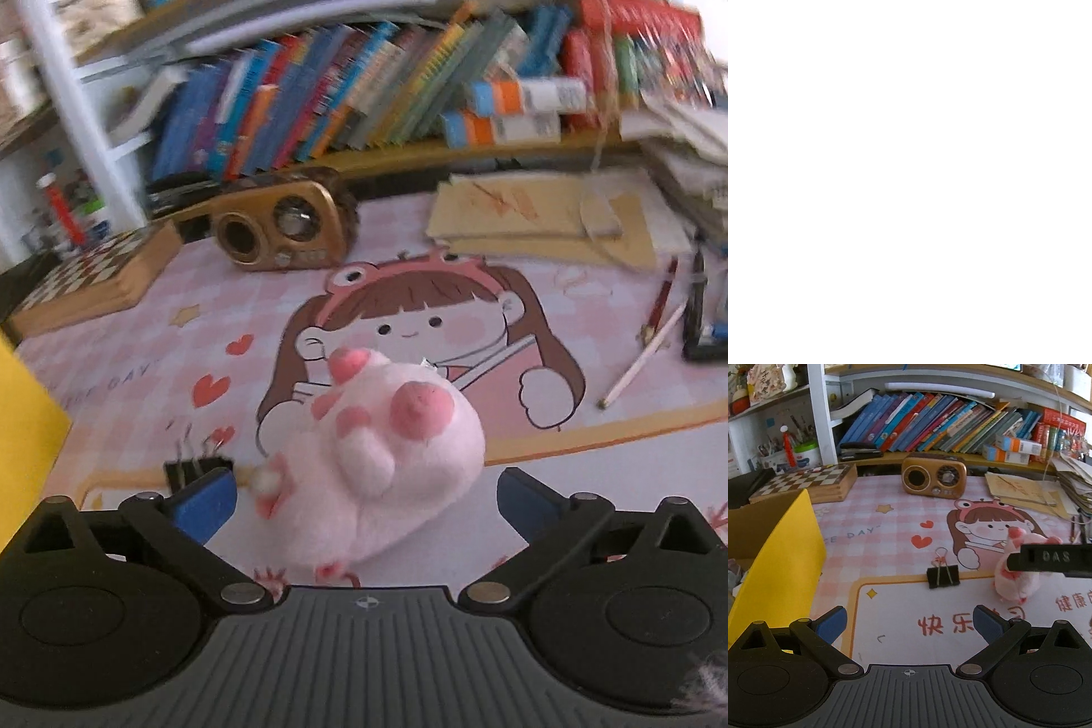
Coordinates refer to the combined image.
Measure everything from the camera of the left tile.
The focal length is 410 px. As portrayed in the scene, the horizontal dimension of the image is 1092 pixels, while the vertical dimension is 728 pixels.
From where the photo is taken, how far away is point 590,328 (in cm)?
25.7

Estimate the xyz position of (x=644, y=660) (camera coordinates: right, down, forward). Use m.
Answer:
(0.037, 0.038, 0.035)

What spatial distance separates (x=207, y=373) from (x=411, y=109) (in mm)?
419

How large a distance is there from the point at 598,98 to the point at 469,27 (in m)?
0.190

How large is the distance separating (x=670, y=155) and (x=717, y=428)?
28.4cm

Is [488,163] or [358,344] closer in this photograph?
[358,344]

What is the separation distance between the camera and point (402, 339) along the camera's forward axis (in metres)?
0.292

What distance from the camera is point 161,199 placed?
1.782 ft

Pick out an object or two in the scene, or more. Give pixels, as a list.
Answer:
- pink plush toy [380,448]

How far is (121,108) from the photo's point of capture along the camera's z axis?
1.639 ft

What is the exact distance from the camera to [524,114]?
413 millimetres

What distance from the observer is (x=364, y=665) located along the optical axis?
0.042 m

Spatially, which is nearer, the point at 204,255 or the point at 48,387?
the point at 48,387

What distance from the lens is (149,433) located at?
0.285m

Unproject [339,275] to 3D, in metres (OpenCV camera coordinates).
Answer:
(-0.022, -0.081, 0.372)

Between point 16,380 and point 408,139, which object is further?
point 408,139

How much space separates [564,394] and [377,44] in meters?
0.468

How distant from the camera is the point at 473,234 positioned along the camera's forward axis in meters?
0.356
